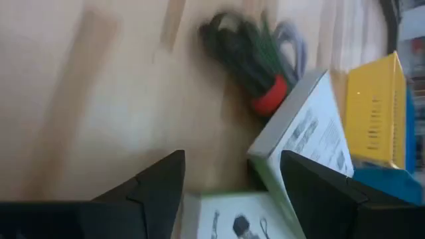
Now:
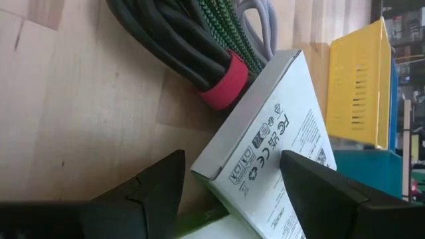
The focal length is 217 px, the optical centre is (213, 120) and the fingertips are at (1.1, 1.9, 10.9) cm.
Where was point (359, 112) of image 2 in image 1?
[375, 136]
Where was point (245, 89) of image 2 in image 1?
[283, 99]
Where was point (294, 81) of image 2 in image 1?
[320, 94]
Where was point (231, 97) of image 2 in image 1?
[276, 102]
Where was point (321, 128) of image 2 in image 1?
[340, 134]
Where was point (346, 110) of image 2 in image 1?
[362, 135]
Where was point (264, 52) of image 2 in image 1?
[296, 72]
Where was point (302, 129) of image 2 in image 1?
[326, 132]
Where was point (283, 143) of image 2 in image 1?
[312, 140]
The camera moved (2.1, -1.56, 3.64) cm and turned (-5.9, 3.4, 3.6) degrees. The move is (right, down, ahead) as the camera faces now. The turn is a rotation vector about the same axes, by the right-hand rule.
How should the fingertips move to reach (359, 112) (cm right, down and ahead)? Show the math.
Same point in image 1: (375, 136)
Lens distortion: small
Without the rotation = (375, 136) rotated by (5.9, -3.4, -3.6) degrees = (356, 104)
Parallax in y = 104 - 112 = -8 px, too small to triangulate
Estimated depth ~ 24.2 cm
Right of the camera ~ 16.5 cm
Down from the camera ~ -0.9 cm
Offset = (right, down, depth) - fingertips = (16.5, -0.9, 24.2) - (1.1, 1.9, 10.9) = (15.4, -2.8, 13.3) cm
Between the fingers? no
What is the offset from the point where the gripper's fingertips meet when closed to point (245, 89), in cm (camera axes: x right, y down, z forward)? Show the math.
Same point in image 1: (283, 99)
Lens distortion: small
Without the rotation = (283, 99) rotated by (5.9, -3.4, -3.6) degrees = (268, 73)
Parallax in x = 268 - 245 = 23 px
Pixels from centre = 268 - 213 = 55 px
Depth = (focal length * move right - pixels from centre * move ahead) / parallax = (217 * 2.1 - 55 * 3.64) / 23 = (455.7 - 200.2) / 23 = 255.5 / 23 = 11.1 cm
Right of the camera = (x - centre x) * depth / focal length = (245 - 213) * 11.1 / 217 = 1.6 cm
Down from the camera = (y - centre y) * depth / focal length = (89 - 120) * 11.1 / 217 = -1.6 cm
Offset = (right, down, depth) - fingertips = (1.6, -1.6, 11.1) - (1.1, 1.9, 10.9) = (0.5, -3.5, 0.2) cm
Between the fingers? no
